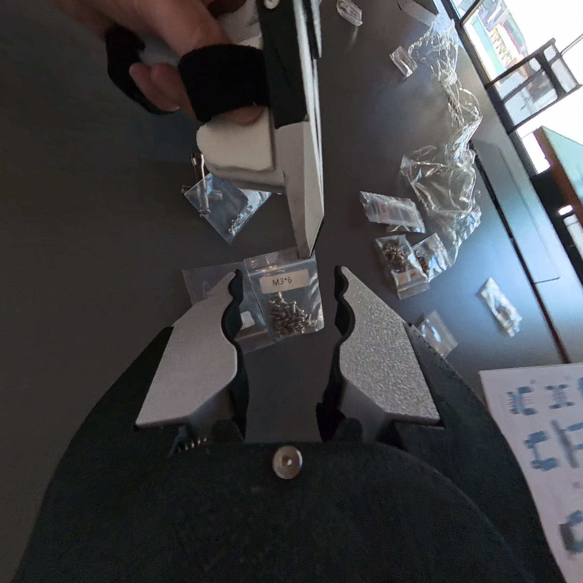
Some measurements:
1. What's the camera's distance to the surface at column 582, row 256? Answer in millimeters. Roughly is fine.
about 911 mm
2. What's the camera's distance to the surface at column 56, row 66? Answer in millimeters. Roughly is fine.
about 158 mm
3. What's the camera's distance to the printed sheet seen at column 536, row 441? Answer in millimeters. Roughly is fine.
about 245 mm
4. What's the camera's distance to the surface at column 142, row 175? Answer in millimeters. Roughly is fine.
about 161 mm
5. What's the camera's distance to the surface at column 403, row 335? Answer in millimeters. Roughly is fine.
about 87 mm
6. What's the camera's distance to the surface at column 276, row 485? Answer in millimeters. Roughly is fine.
about 47 mm
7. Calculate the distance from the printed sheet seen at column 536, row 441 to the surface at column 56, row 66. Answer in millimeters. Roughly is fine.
about 503 mm
